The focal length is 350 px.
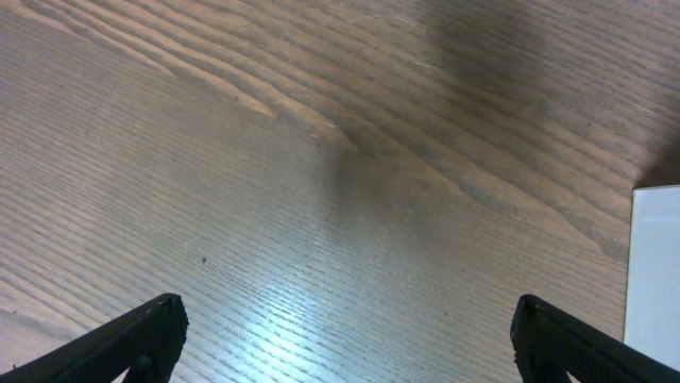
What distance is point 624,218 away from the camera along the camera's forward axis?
21.0 centimetres

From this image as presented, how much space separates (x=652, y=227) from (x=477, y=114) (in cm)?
12.4

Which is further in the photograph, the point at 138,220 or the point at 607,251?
the point at 138,220

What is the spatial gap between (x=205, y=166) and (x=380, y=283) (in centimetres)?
13.8

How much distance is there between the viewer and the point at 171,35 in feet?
0.777

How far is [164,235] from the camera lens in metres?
0.228

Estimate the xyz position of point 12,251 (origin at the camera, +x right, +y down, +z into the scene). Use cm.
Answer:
(-22.7, 4.1, 23.4)

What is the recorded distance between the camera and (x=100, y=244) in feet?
0.756

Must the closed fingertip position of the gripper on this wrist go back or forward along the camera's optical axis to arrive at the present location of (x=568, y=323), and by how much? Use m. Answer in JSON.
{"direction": "back", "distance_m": 0.021}

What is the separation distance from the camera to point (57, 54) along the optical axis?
0.792 ft

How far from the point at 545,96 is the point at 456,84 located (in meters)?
0.057

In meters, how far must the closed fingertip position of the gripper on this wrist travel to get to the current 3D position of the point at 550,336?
0.052

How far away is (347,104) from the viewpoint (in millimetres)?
226

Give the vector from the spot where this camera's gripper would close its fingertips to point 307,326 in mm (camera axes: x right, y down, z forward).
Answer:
(-21, 51, 123)

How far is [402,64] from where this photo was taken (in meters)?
0.225

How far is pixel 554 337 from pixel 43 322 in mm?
297

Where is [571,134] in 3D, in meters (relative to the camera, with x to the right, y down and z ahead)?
(0.144, -0.036, 0.215)

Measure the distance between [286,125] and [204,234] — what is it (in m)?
0.090

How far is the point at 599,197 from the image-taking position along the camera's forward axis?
8.34 inches

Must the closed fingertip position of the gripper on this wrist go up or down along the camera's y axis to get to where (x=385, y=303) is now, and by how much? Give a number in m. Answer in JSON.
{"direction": "down", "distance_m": 0.036}

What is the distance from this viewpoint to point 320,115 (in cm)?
22.6

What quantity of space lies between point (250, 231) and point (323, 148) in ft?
0.236

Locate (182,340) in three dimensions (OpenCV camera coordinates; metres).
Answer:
(-0.046, 0.042, 0.098)
